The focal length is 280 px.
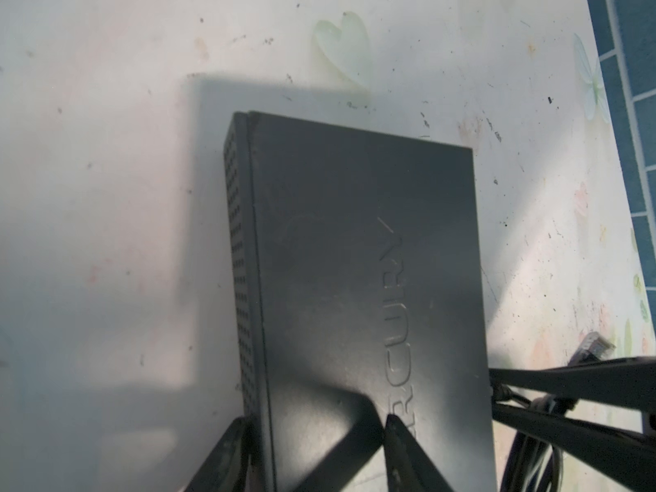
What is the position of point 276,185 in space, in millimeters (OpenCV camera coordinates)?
(-16, -16, 84)

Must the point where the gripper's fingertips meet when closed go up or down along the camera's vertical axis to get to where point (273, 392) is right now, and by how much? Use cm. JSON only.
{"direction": "up", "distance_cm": 2.0}

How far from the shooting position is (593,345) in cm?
28.7

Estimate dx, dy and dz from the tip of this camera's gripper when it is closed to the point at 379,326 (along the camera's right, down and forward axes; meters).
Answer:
(0.023, -0.031, 0.007)

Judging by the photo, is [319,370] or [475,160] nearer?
[319,370]

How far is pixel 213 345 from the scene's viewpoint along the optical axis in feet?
0.30

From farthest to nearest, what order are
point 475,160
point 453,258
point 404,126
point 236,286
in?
1. point 475,160
2. point 404,126
3. point 453,258
4. point 236,286

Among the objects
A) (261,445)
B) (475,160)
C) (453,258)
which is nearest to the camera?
(261,445)

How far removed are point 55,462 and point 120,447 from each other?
15mm

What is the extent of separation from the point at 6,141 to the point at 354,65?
0.435 ft

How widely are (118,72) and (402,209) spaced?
0.342 feet

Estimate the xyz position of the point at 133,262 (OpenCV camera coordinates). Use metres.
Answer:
(-0.061, 0.005, 0.083)

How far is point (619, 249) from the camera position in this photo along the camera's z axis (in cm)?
35.7

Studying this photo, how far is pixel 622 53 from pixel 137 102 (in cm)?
55.9

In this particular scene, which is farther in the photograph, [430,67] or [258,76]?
[430,67]

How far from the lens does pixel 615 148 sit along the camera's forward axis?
1.220 feet

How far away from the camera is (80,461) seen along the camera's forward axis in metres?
0.07

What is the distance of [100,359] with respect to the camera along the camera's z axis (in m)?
0.07

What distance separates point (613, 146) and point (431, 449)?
44.8 centimetres

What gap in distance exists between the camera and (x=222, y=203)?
10.0 centimetres

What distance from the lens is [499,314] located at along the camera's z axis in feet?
0.64

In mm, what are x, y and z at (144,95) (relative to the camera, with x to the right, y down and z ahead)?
(-60, -45, 90)

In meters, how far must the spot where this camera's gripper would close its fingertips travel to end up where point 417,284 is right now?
0.06

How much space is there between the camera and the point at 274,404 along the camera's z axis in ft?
0.24

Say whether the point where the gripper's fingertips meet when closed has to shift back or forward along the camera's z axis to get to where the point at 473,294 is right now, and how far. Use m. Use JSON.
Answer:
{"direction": "forward", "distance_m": 0.036}

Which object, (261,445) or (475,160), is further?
(475,160)
